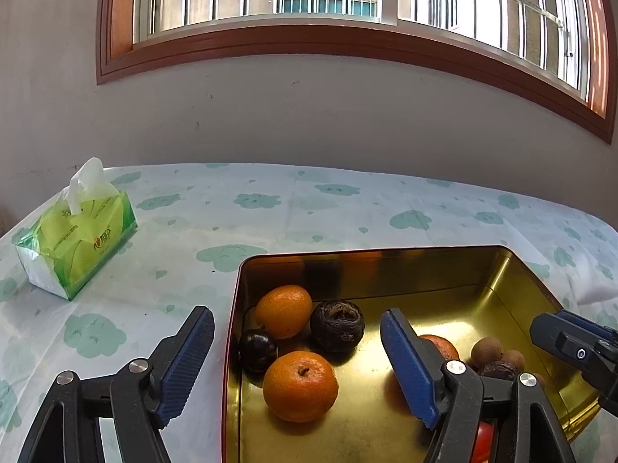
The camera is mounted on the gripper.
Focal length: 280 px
Q1. If pixel rows were numbered from the bottom of the photo upward, which of the green plastic tissue pack at [78, 232] or the wrinkled dark brown ball-shaped fruit at [337, 325] would sit on a lower-numbered row?
a. the wrinkled dark brown ball-shaped fruit
b. the green plastic tissue pack
A1. a

Q2. After a horizontal flip of the picture, would the green plastic tissue pack at [78, 232] sit further to the right or left than the smooth orange mandarin at [300, 385]?
a. left
b. right
A2. b

Q3. If this shot were printed on clear film and looked at from the front, would the smooth orange mandarin at [300, 385] appear on the right or left of the green plastic tissue pack at [78, 232]?
a. left
b. right
A3. b

Q4. Using a heat-style depth colormap where near is light and far is dark, would the smooth orange mandarin at [300, 385] or the green plastic tissue pack at [78, 232] be the lighter patch? Pick the smooth orange mandarin at [300, 385] or the green plastic tissue pack at [78, 232].
a. the smooth orange mandarin
b. the green plastic tissue pack
A4. a

Q5. When painting this scene from back to front, would the green plastic tissue pack at [78, 232] be painted before the smooth orange mandarin at [300, 385]?
a. no
b. yes
A5. b

